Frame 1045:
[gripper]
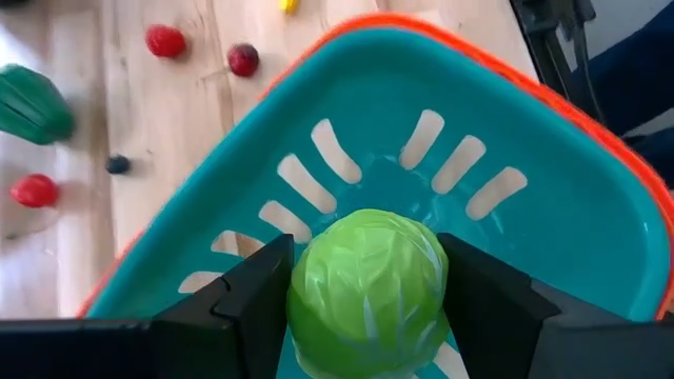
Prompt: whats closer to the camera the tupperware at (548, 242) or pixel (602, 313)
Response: pixel (602, 313)

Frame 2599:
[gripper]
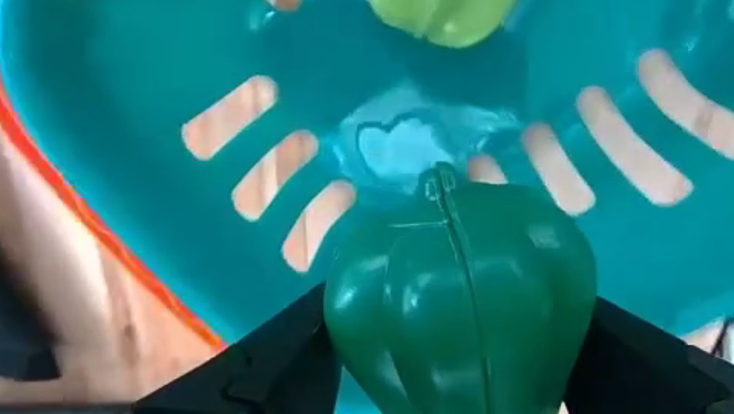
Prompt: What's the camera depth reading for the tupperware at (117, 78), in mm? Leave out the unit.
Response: 143

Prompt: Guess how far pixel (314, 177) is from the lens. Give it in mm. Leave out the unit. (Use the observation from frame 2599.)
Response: 220

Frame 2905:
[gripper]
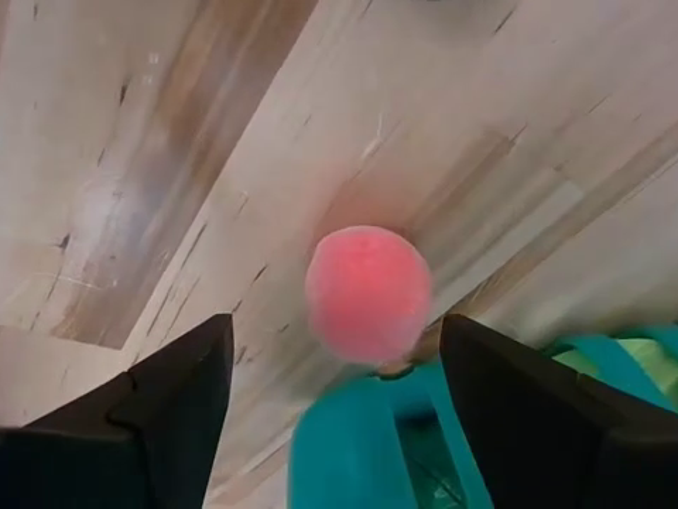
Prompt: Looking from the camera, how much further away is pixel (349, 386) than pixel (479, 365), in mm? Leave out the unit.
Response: 79

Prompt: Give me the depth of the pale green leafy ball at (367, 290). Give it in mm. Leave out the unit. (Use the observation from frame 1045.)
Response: 78

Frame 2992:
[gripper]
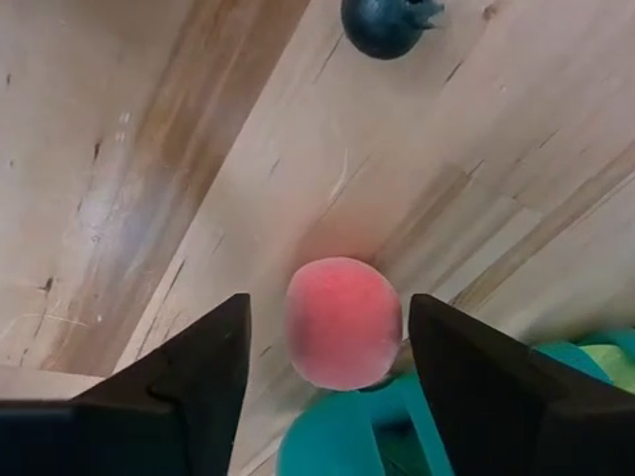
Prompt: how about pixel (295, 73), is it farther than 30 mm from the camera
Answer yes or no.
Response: Yes.

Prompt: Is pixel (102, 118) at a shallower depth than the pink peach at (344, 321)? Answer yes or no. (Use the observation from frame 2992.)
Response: Yes.

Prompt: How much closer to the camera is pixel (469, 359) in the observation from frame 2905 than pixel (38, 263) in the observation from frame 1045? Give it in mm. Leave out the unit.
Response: 149

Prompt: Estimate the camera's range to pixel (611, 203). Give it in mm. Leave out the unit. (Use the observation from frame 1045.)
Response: 139

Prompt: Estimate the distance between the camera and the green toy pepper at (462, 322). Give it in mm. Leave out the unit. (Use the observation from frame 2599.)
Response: 71

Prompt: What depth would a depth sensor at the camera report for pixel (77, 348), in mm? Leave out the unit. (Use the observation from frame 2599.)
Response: 279

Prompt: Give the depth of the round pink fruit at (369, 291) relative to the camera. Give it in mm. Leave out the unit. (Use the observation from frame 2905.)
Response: 101

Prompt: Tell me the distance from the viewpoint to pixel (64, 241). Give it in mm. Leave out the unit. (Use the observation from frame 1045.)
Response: 245

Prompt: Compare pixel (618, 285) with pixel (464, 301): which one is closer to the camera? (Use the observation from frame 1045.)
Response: pixel (464, 301)

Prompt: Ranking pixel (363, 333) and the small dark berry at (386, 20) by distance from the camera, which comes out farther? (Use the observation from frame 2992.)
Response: pixel (363, 333)

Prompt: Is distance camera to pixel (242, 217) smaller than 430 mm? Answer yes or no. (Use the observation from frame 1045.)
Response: Yes.

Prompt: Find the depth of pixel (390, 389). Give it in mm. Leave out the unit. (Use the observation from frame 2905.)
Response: 178

